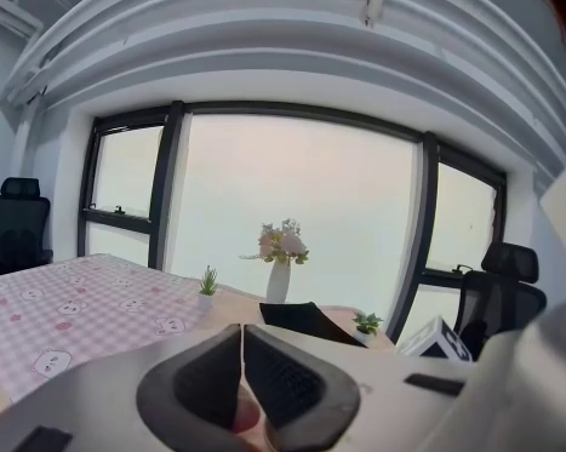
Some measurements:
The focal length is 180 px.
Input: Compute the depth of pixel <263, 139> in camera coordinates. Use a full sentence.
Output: The z-distance from the camera to pixel <263, 139> is 43.5 in.
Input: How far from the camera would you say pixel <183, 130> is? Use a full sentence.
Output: Looking through the camera, pixel <183, 130> is about 42.2 in away.
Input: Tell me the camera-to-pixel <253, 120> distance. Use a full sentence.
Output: The camera is separated from pixel <253, 120> by 43.2 in.
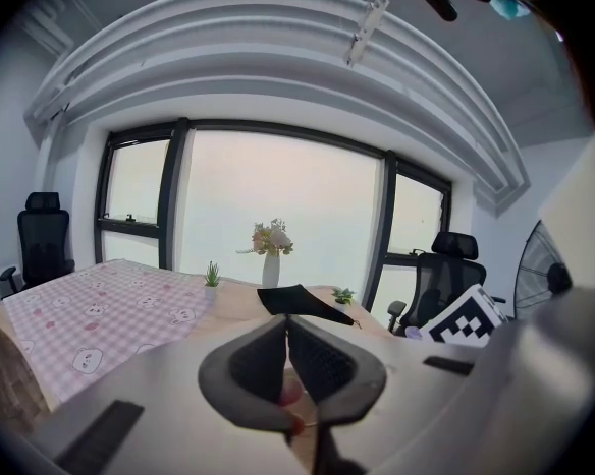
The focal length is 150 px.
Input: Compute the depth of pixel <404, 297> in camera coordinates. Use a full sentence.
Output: The z-distance from the camera to pixel <404, 297> is 51.9 in.
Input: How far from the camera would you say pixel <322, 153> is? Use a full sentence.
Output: Looking through the camera, pixel <322, 153> is about 43.7 in away.
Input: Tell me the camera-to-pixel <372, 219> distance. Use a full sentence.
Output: The camera is separated from pixel <372, 219> by 48.4 in.
